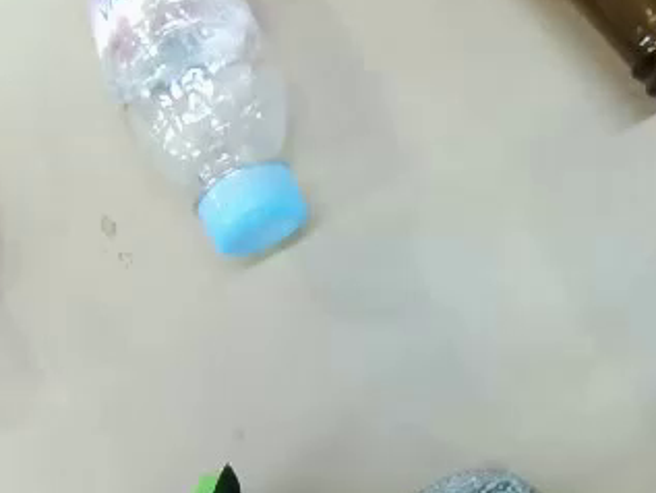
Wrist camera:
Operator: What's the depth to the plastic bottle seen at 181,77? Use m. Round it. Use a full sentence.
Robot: Looking through the camera, the plastic bottle seen at 181,77 is about 0.24 m away.
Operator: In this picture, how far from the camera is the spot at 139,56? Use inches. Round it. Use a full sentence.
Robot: The estimated depth of the spot at 139,56 from the camera is 9 in.
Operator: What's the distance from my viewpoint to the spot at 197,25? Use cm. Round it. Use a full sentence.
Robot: Looking through the camera, the spot at 197,25 is about 24 cm away.
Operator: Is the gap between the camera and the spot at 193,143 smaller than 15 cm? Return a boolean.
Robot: false
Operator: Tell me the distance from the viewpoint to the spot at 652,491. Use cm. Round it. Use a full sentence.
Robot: The camera sees the spot at 652,491 at a depth of 22 cm.
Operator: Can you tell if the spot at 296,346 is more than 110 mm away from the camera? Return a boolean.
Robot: true
